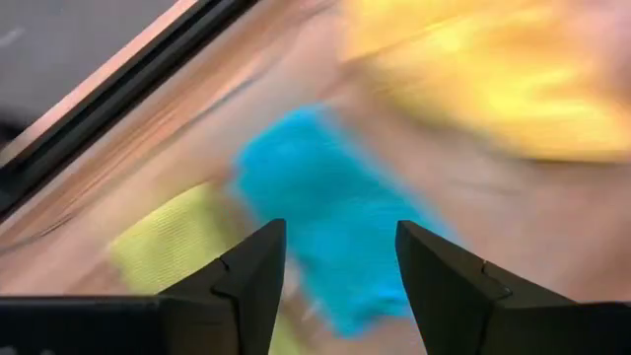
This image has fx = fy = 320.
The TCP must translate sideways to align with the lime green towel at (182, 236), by 12.0 centimetres left.
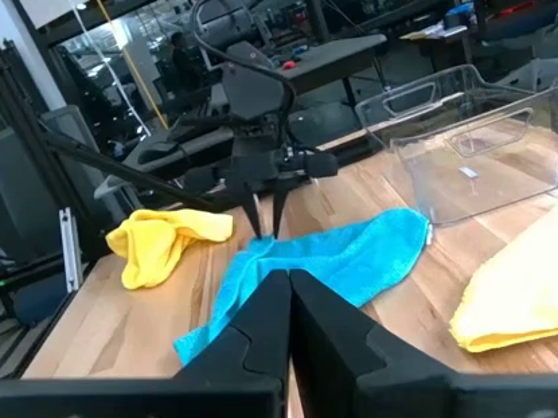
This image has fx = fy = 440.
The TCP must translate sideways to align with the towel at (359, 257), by 10.0 centimetres right.
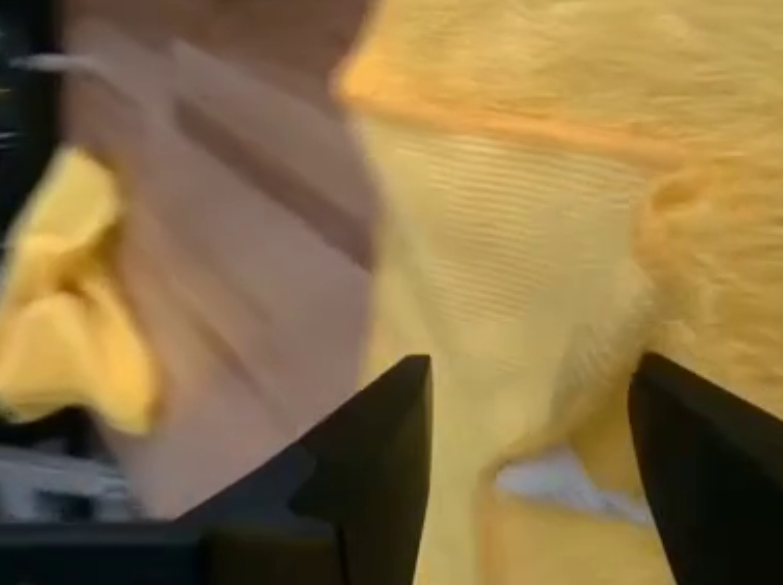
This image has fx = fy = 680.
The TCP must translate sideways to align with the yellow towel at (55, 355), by 26.8 centimetres left.
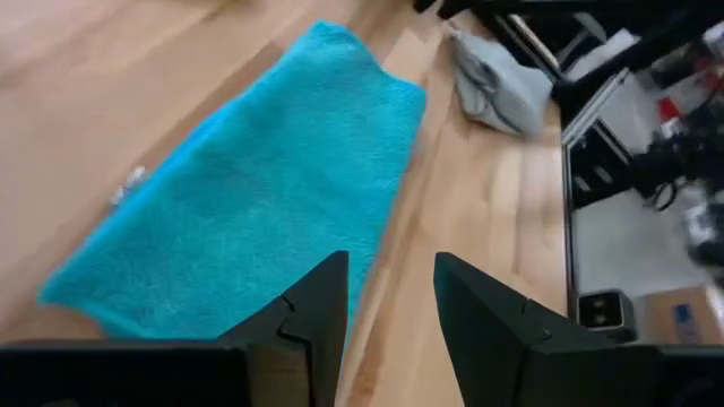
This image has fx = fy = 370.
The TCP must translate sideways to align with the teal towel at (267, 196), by 7.4 centimetres left.
